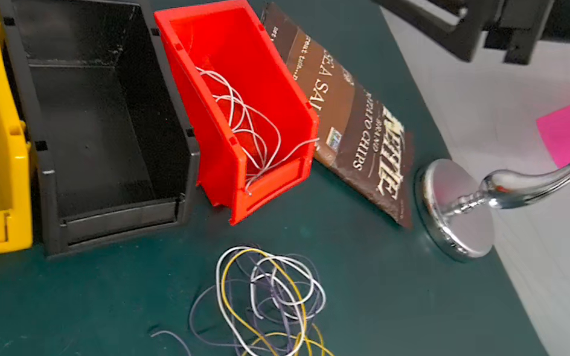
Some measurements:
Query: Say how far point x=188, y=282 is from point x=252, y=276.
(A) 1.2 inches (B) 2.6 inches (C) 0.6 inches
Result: (B)
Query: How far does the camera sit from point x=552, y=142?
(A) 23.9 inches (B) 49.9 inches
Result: (A)
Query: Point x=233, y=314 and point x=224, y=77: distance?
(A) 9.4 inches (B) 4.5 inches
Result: (A)
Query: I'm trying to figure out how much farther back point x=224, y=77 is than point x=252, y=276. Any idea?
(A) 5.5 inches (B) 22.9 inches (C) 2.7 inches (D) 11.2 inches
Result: (C)
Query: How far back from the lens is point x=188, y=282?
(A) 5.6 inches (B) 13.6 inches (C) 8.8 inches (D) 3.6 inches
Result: (B)
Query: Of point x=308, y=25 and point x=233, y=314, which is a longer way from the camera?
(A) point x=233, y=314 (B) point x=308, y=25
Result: (B)
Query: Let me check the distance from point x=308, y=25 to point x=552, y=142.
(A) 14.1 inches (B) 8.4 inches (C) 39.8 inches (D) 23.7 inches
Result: (A)
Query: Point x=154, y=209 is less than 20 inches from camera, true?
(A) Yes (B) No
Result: (A)
